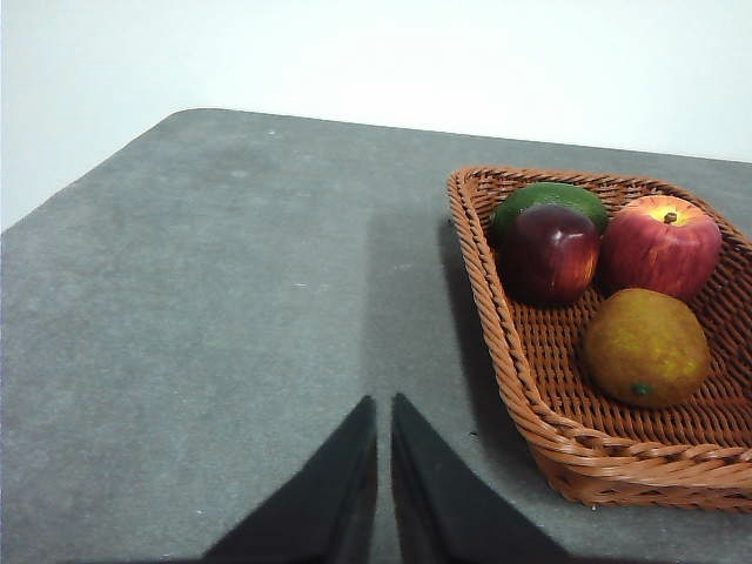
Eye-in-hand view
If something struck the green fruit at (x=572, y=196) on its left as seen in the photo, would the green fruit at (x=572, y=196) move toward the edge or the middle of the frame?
The edge
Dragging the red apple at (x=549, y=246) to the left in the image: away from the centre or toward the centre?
Toward the centre
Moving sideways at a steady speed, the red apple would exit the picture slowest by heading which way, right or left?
Left
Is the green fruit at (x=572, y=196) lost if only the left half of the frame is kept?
Yes
